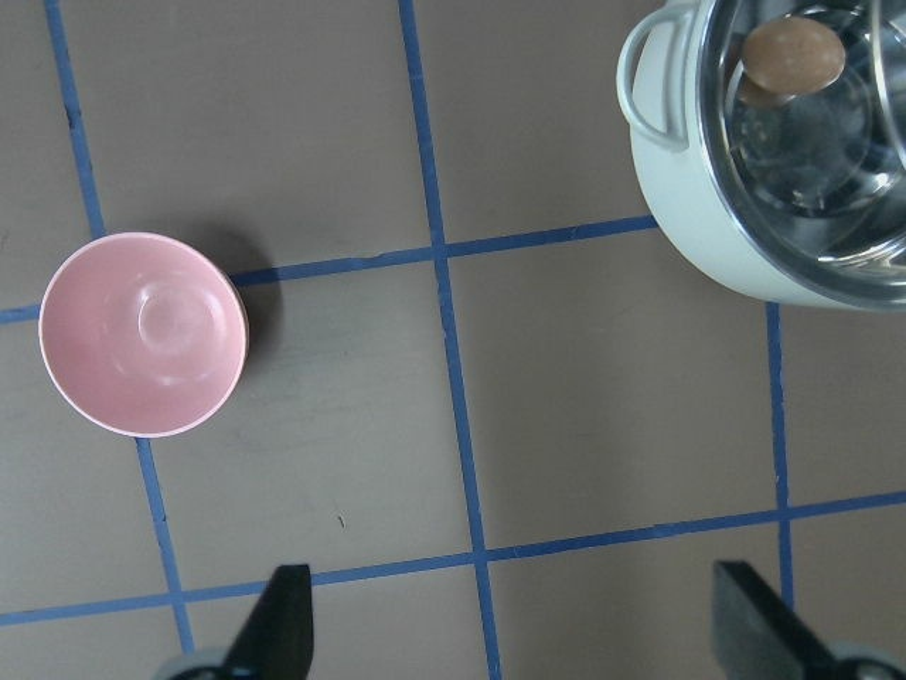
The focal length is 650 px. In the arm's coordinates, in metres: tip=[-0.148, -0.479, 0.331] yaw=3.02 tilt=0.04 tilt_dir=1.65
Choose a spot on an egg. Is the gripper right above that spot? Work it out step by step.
Egg: at (794, 55)
Where the gripper would land: (470, 356)
Gap right in the picture ≈ 0.196 m
Gap up in the picture ≈ 0.193 m
Picture right, in the arm's axes = (cos(yaw), sin(yaw)) = (cos(3.02), sin(3.02)) = (-0.993, 0.121)
Picture up, in the arm's axes = (-sin(yaw), cos(yaw)) = (-0.121, -0.993)
Move = gap right × picture right + gap up × picture up = 0.196 × (-0.993, 0.121) + 0.193 × (-0.121, -0.993) = (-0.218, -0.168) m
Target = tip + move = (-0.148, -0.479) + (-0.218, -0.168) = (-0.366, -0.647) m
Distance to move = √((-0.218)² + (-0.168)²) = 0.275 m
Lined up (within 0.02 m)? 0.275 ≥ 0.02, so no
